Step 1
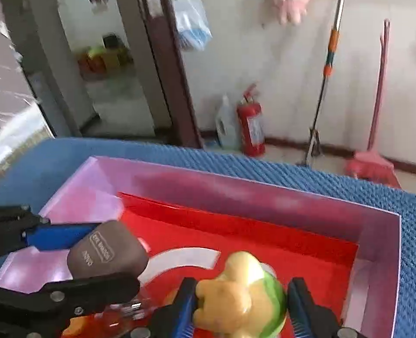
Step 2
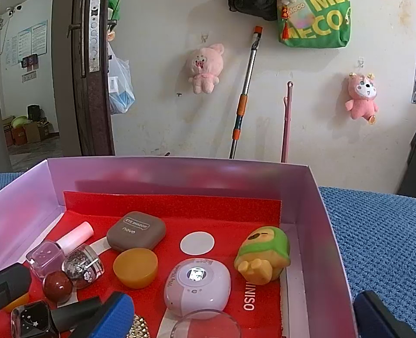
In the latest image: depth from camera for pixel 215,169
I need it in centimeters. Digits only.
26.4
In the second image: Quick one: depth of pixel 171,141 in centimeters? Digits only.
143.5
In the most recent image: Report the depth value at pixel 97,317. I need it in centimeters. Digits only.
8.0
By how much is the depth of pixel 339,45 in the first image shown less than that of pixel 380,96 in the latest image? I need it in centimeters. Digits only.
16.8
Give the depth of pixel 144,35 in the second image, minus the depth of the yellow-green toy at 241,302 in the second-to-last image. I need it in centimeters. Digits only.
115.0
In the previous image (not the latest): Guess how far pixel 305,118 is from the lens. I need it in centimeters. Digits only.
133.2
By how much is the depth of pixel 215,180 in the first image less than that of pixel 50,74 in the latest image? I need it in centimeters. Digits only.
307.8
